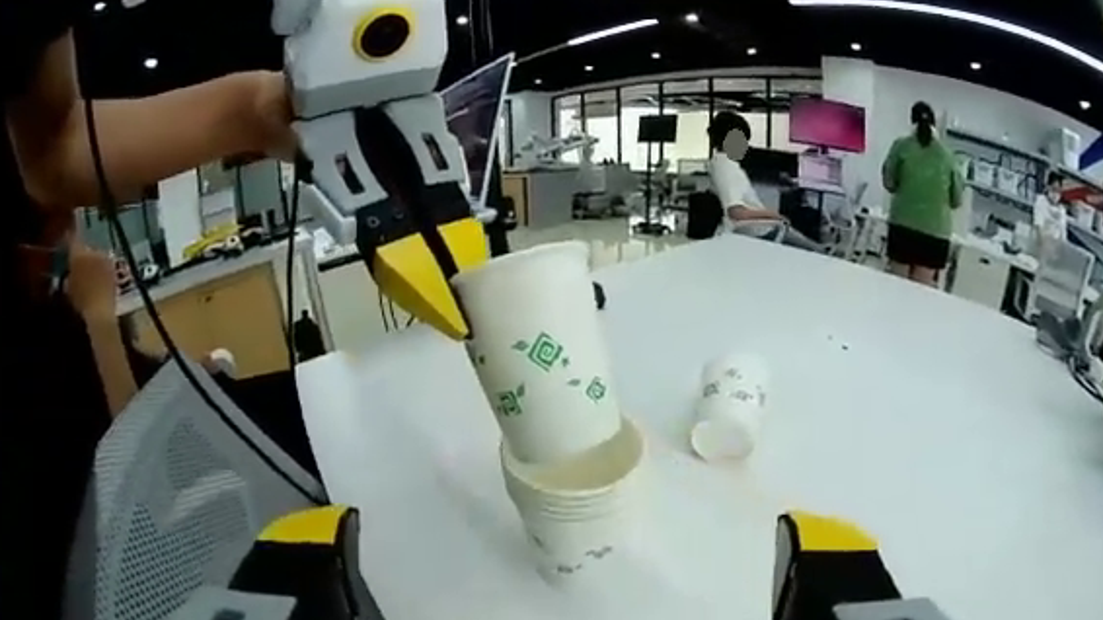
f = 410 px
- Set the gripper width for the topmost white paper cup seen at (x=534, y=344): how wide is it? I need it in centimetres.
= 5.5
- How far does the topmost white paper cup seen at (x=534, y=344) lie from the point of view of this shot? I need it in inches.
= 6.3
